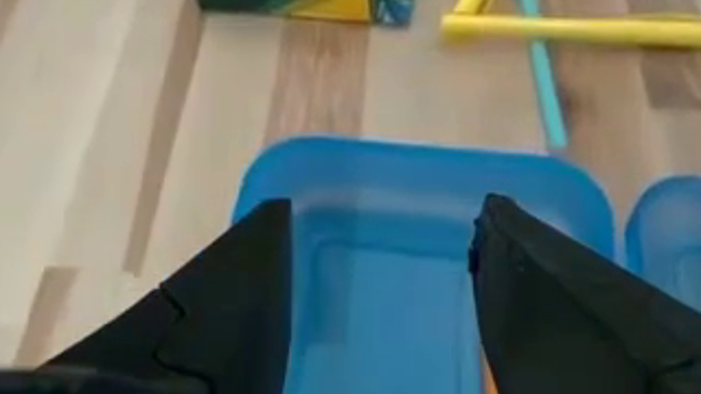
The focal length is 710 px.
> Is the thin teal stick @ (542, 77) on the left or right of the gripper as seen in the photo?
right
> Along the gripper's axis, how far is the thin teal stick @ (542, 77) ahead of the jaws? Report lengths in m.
0.225
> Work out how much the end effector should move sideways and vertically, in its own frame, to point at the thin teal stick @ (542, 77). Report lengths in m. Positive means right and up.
(0.096, -0.049)
